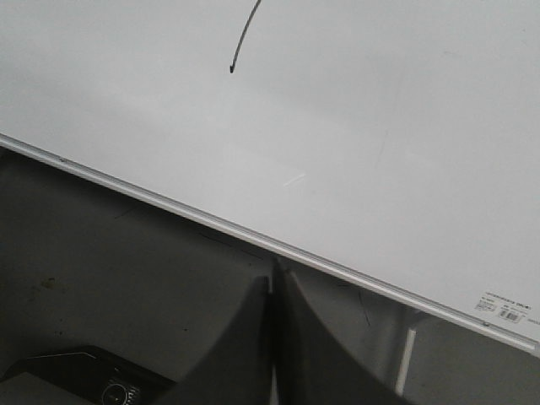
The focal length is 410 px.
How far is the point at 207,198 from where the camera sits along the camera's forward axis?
18.92 inches

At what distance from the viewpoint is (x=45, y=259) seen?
116.2cm

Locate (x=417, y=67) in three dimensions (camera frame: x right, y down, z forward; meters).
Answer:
(0.125, -0.105, 0.349)

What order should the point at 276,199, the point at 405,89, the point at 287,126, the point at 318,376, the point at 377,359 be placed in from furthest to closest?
the point at 377,359, the point at 276,199, the point at 287,126, the point at 405,89, the point at 318,376

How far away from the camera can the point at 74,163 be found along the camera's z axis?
1.692 ft

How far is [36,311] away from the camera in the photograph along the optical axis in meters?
1.10

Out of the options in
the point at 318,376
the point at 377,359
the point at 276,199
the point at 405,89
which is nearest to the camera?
the point at 318,376

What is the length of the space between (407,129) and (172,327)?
91.6 centimetres

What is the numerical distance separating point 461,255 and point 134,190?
372 mm

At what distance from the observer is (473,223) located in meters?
0.40

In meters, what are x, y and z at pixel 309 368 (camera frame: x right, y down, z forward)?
(0.007, 0.029, 0.070)

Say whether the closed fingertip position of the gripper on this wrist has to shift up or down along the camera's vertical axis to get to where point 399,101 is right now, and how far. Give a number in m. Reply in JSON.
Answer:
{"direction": "up", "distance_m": 0.112}

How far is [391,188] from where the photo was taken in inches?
16.06

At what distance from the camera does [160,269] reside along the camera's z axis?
1.16 meters

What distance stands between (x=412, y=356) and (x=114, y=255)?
84.0cm

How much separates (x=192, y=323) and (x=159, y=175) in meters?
0.73

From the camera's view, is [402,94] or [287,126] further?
[287,126]

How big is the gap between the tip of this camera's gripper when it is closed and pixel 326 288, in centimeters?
109.3

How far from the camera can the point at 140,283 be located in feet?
3.75

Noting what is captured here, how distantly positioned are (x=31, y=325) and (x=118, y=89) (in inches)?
35.68

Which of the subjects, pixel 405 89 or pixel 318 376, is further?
pixel 405 89

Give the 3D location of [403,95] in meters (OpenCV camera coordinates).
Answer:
(0.119, -0.084, 0.363)

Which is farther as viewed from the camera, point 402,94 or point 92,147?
point 92,147

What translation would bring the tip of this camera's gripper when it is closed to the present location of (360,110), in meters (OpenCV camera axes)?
(0.082, -0.107, 0.265)

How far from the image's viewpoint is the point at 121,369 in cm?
95.7

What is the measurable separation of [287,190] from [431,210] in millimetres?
145

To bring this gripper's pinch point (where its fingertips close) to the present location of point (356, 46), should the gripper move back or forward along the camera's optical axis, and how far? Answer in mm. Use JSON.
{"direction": "forward", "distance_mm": 240}
